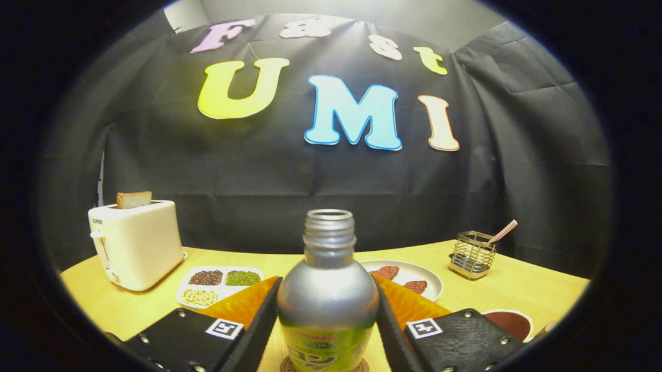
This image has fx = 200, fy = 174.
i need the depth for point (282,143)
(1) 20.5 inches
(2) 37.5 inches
1
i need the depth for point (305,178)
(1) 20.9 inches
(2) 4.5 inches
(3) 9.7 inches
1
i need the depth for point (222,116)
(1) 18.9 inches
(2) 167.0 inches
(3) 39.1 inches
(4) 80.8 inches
1
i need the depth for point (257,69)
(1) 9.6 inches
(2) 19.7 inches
2
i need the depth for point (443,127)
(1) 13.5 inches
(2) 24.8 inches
2
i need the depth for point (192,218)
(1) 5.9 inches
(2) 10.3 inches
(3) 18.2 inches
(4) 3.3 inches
3
